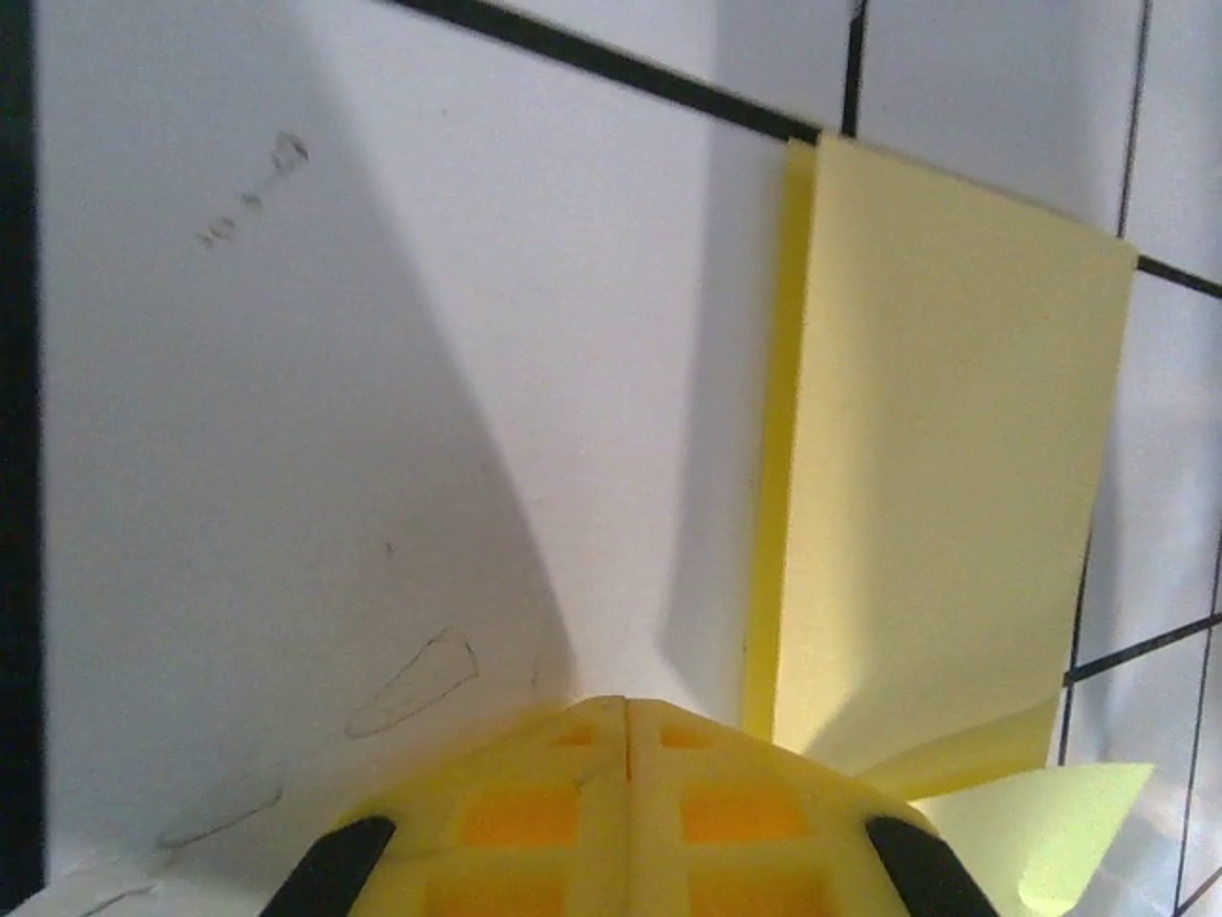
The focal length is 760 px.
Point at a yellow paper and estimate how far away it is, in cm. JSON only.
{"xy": [951, 325], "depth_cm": 13.3}
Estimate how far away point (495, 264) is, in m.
0.082
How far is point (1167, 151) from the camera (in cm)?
18.2
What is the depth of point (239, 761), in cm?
7.2
